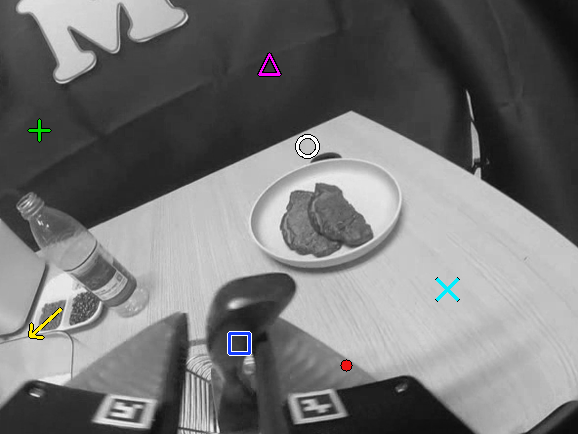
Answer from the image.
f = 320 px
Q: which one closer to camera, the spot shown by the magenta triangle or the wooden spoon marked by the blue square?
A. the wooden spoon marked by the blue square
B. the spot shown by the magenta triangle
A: A.
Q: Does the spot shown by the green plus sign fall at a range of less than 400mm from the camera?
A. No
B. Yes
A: A.
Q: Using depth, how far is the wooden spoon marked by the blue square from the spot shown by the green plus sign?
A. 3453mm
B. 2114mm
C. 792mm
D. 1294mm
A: C.
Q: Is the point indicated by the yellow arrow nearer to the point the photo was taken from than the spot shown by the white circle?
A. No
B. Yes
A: B.
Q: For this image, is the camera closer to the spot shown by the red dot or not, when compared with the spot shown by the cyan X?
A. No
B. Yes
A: B.
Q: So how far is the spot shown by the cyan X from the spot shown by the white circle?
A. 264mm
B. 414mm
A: B.
